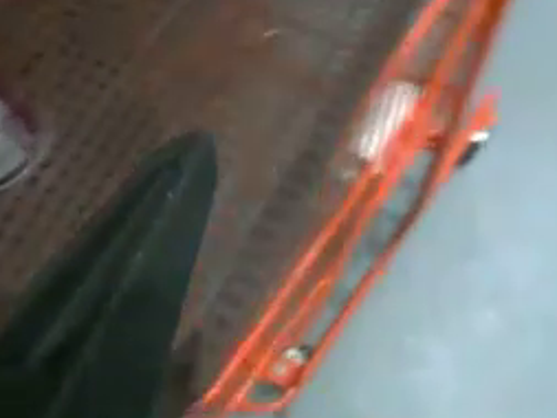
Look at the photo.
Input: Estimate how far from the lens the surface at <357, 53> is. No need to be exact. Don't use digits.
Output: forty-five centimetres
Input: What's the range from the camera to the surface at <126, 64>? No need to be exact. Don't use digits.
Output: forty-six centimetres
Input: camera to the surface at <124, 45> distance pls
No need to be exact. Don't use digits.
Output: forty-six centimetres
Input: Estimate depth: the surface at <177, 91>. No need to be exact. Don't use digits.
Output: forty-five centimetres
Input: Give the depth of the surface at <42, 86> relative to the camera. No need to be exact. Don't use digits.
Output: forty-five centimetres
